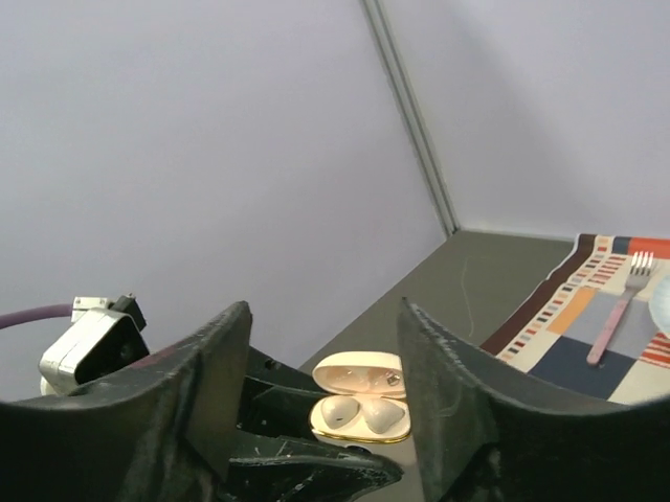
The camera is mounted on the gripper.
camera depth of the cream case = 20 cm
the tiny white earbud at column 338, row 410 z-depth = 19 cm
